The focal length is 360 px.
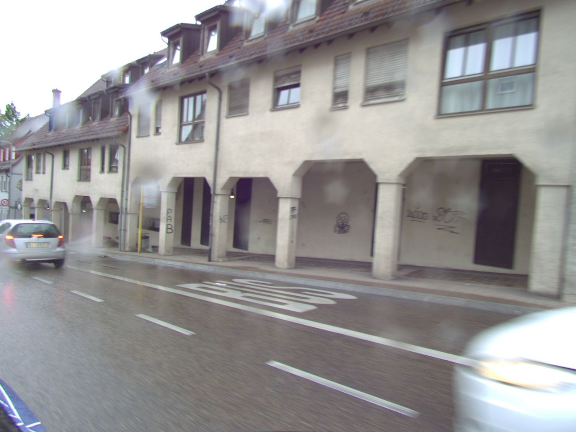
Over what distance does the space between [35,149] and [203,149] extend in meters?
18.8

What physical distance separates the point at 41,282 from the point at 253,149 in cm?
710

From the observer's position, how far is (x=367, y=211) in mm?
12794

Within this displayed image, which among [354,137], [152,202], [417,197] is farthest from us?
[152,202]

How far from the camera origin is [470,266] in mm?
10596

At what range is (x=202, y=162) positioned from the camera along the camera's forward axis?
1411cm

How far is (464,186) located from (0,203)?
36.2 m

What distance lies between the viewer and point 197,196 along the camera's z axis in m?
19.3

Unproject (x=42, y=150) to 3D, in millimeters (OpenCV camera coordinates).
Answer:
(-16754, -4367, 24539)

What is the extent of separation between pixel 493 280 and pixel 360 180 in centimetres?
556

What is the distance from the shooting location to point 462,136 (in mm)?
8003

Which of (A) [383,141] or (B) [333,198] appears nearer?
(A) [383,141]

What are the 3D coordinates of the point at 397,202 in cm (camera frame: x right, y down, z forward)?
(280, -33, 911)

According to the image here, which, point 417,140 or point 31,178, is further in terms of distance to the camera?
point 31,178

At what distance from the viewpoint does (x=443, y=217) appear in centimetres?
1109

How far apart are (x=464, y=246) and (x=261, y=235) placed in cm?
839

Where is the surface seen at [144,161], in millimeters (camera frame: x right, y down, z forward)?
(-6772, -2489, 16998)

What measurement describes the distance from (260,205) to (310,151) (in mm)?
6016

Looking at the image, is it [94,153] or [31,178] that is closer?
[94,153]

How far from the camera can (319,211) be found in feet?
46.4

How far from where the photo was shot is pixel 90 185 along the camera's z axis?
21.0 metres

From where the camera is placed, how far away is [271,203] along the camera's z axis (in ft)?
51.8

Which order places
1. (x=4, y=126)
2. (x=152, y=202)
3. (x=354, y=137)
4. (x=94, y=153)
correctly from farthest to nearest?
1. (x=4, y=126)
2. (x=94, y=153)
3. (x=152, y=202)
4. (x=354, y=137)
